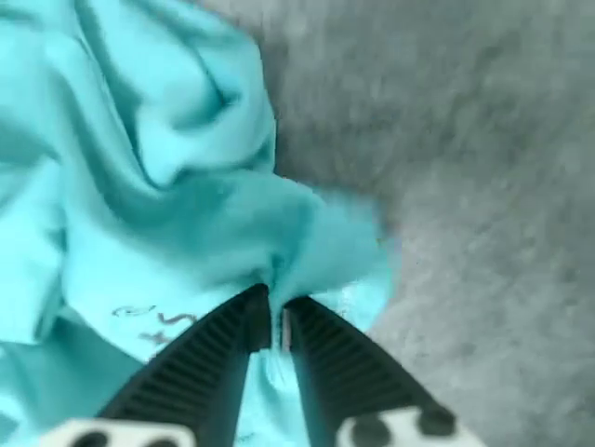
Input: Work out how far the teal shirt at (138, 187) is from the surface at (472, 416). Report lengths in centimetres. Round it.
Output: approximately 17 centimetres
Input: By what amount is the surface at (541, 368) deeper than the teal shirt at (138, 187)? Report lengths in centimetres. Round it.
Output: approximately 6 centimetres
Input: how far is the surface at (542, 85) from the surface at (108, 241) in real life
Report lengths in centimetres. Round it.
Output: approximately 15 centimetres
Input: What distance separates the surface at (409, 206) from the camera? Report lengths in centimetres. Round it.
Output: approximately 16 centimetres
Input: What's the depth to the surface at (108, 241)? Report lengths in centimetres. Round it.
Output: approximately 11 centimetres
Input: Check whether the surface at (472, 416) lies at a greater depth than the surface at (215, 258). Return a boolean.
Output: true
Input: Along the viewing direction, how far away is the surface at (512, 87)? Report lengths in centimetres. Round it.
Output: approximately 14 centimetres
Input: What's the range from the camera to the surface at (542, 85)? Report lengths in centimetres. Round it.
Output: approximately 14 centimetres
